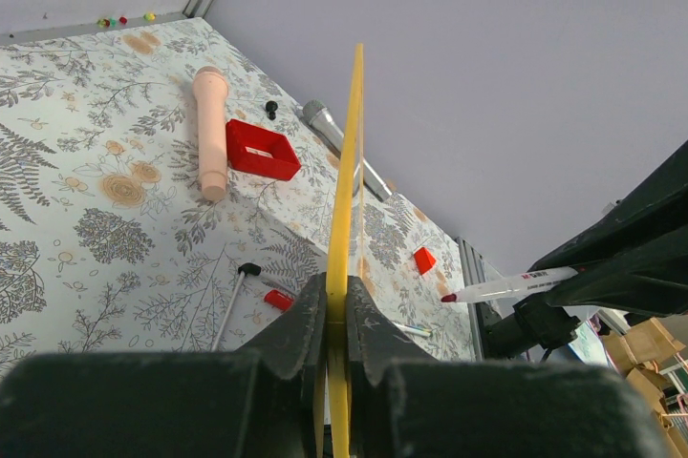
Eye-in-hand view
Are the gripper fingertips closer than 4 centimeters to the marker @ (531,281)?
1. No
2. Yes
1
